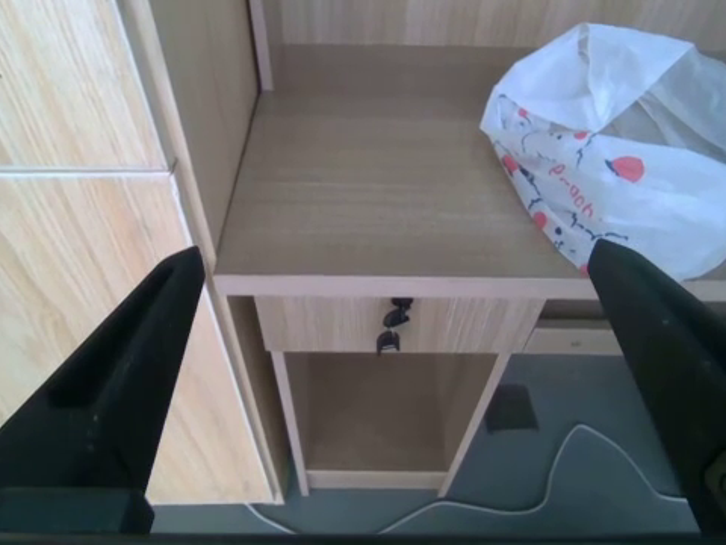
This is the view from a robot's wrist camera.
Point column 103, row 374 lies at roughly 9 centimeters from the camera.
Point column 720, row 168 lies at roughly 41 centimeters from the camera.
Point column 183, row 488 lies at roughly 85 centimeters from the camera.
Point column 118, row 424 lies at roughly 8 centimeters from the camera.
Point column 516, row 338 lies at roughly 54 centimeters from the camera.
